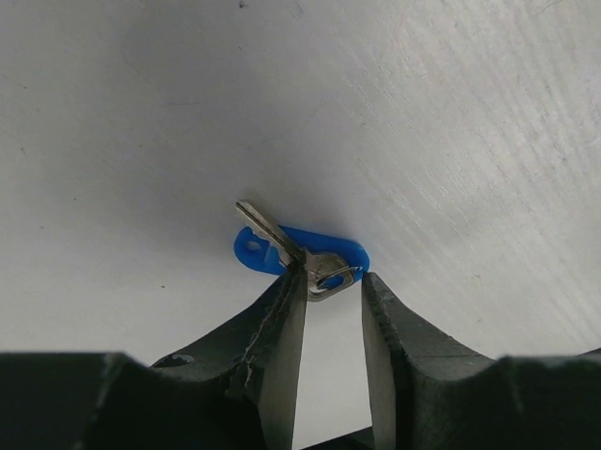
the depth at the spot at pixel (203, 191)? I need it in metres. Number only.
0.132
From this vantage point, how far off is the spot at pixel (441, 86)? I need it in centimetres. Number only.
10.6
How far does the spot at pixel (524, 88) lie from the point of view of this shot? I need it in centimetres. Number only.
10.5
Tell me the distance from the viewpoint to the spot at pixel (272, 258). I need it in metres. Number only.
0.148
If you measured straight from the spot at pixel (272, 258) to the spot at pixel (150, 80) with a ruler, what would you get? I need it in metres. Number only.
0.068
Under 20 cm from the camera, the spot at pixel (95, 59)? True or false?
true
